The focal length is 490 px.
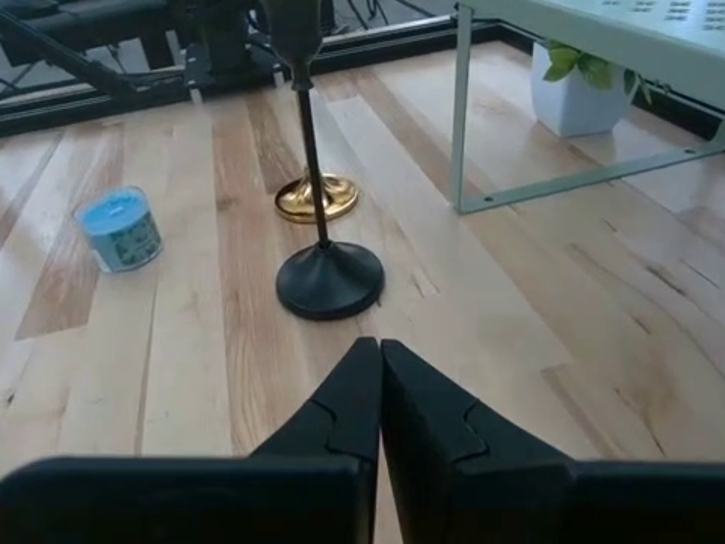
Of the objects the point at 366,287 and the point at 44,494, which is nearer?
the point at 44,494

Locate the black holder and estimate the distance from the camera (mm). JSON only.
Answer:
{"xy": [331, 280], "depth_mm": 293}

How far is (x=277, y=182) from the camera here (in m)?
0.423

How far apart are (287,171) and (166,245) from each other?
130 mm

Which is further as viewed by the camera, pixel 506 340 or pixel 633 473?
pixel 506 340

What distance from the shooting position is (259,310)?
298mm

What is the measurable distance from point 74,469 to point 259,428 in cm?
21.0

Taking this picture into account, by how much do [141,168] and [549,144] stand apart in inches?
14.90

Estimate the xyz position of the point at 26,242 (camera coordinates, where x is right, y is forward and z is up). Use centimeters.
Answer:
(-27.2, 38.1, 2.4)

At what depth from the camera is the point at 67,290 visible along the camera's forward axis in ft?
1.073

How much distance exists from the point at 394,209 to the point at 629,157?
0.195 m

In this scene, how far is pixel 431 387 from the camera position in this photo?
0.080 metres

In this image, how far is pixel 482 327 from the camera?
27.4cm

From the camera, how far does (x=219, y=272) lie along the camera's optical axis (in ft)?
1.082

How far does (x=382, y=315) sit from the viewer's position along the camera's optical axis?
0.942 ft

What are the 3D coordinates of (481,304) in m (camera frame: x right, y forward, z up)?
(0.068, 0.288, -0.019)

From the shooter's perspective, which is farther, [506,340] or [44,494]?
[506,340]

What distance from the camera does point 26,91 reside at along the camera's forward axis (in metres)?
0.649
